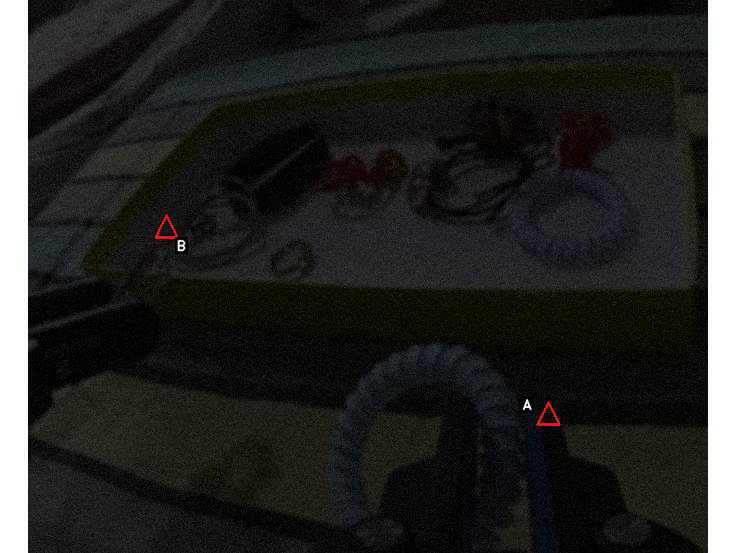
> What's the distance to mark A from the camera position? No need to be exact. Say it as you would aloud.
Four inches.
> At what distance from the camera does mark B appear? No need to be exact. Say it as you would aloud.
Thirteen inches.
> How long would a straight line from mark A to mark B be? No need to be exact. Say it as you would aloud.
Eleven inches.
